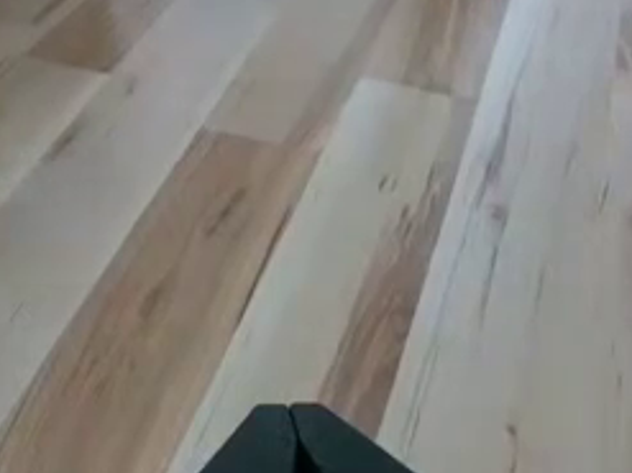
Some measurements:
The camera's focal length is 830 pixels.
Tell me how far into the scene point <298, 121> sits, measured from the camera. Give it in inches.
I'd estimate 11.6 inches.
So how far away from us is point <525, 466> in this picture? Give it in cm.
Maybe 20.0 centimeters.
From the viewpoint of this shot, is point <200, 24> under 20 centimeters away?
no
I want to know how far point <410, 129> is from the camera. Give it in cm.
About 29.7 centimeters from the camera.
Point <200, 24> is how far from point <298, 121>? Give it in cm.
Looks like 7.6 centimeters.
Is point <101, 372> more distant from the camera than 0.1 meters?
yes
